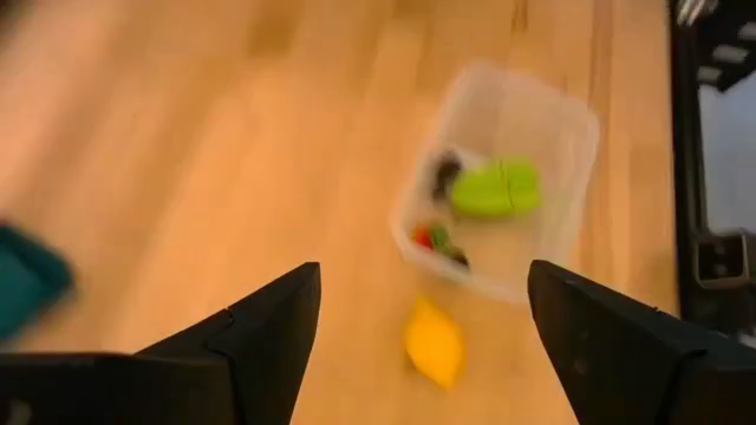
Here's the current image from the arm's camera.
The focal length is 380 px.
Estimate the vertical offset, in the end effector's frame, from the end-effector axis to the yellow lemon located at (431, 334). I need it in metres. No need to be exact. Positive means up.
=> -0.13
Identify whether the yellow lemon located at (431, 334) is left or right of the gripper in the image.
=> right
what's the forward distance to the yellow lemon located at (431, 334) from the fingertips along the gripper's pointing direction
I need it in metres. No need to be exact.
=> 0.15
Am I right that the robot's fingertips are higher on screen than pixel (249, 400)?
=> yes
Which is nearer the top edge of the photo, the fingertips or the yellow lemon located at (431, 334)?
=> the fingertips
